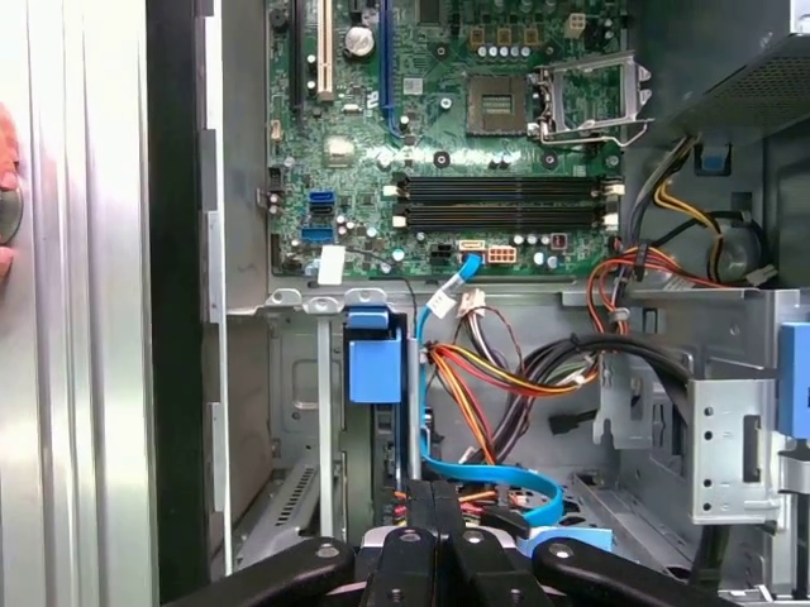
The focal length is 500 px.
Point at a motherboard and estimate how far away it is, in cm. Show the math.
Pixel: (432, 142)
Edge pixels: (267, 139), (618, 139)
Size in the image = 618 − 267 = 351 px
True size ≈ 23.5 cm
Depth = focal length × true size / size in the image = 500 × 23.5 / 351 = 33.5 cm
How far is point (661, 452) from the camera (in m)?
0.360
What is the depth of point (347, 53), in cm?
33.7
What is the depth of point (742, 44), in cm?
23.4
